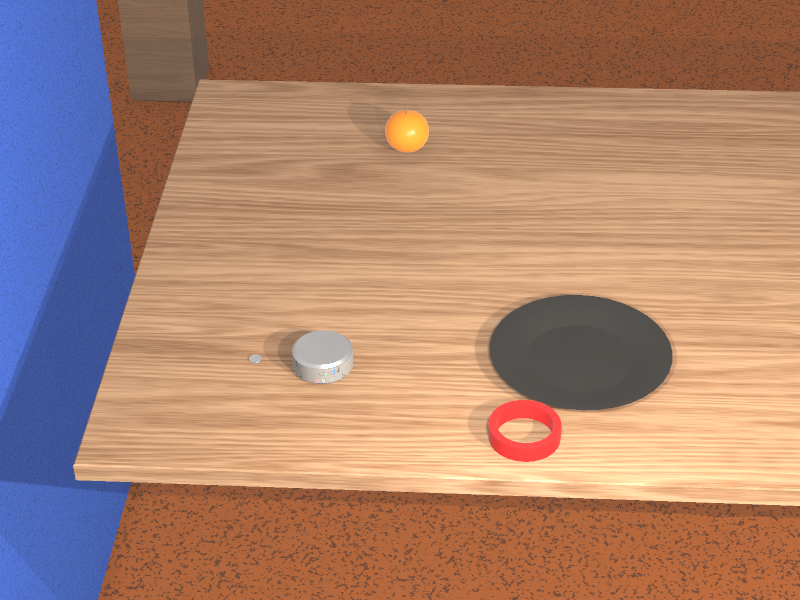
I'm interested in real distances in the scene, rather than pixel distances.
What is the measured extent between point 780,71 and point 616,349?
2.46 m

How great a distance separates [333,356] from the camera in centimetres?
226.8

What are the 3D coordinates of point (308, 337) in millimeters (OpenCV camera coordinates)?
(-129, 53, 2302)

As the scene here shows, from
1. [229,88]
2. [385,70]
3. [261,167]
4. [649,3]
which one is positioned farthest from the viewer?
[649,3]

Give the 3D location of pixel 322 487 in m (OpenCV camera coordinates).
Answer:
(-0.102, 0.247, 2.147)

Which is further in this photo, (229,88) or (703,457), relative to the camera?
(229,88)

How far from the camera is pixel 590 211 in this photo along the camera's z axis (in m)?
2.60

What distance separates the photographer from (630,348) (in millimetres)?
2321

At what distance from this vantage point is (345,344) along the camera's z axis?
228.9 centimetres

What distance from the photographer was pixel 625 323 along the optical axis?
235.6 centimetres

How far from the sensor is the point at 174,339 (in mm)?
2359

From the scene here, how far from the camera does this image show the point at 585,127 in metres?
2.81

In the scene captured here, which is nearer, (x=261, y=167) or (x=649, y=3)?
(x=261, y=167)

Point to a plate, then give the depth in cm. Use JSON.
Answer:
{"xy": [580, 352], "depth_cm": 231.6}

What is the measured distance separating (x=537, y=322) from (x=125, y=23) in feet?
7.57

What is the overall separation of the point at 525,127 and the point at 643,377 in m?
0.69

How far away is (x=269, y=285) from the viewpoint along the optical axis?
96.84 inches

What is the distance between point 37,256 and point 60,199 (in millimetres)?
158
